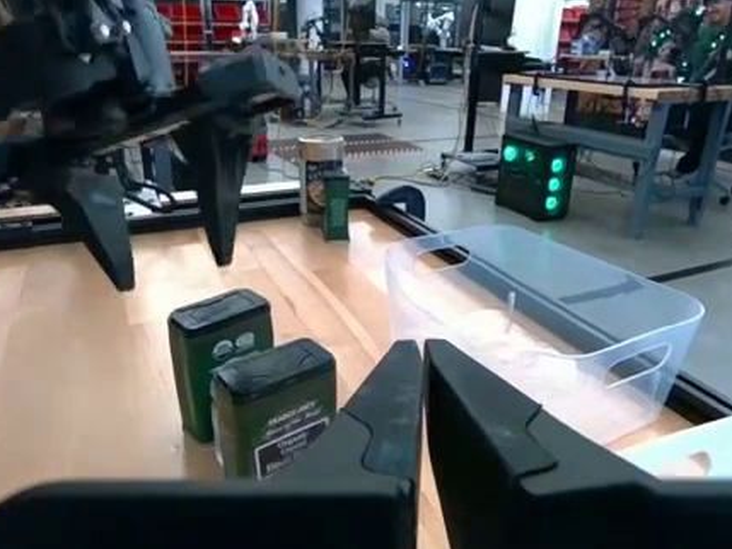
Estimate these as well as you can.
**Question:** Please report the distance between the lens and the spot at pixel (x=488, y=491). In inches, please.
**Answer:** Approx. 2.6 in.

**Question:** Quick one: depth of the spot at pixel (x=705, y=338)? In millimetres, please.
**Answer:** Approx. 2266 mm.

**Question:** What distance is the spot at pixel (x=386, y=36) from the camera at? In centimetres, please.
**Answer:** Approx. 520.4 cm.

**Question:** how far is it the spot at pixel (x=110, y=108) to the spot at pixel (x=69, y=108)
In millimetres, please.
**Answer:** Approx. 20 mm.

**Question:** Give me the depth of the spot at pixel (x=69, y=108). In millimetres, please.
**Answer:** Approx. 272 mm.

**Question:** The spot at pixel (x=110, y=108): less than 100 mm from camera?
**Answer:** No.

